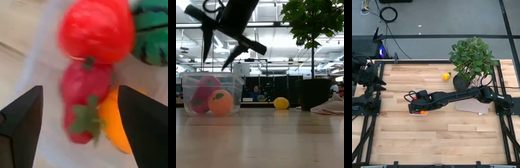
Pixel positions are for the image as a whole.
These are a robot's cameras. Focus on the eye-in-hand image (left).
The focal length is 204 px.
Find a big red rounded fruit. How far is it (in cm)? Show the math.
Position in the image: (97, 23)
Endpoints: (63, 16), (134, 31)
Size in pixels = sqrt((134 - 63)^2 + (31 - 16)^2) = 73 px
True size ≈ 5.2 cm
Depth = focal length * true size / size in pixels = 204 * 5.2 / 73 = 14.5 cm
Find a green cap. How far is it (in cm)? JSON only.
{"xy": [85, 117], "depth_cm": 15.7}
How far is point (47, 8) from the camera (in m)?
0.252
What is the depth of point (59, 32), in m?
0.152
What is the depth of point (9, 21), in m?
0.272
